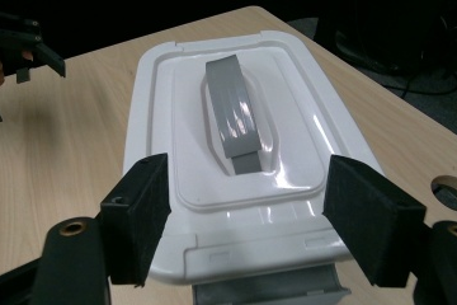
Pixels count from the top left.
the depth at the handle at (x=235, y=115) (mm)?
Looks like 183 mm.
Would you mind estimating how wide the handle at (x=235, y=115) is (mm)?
About 24 mm, judging by the image.
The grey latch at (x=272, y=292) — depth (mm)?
Maybe 158 mm.
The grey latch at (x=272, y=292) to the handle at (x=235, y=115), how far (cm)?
It's about 11.0 cm.
